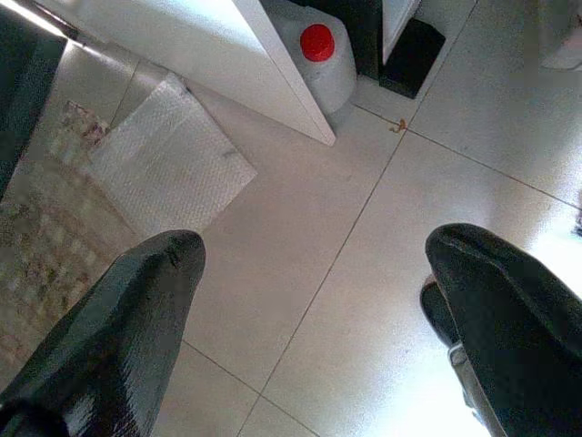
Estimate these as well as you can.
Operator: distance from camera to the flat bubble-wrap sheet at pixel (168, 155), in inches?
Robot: About 28.9 in.
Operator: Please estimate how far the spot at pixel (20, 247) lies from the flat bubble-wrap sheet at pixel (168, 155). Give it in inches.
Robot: About 17.8 in.
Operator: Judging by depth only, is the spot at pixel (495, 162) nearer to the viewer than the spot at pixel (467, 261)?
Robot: No.
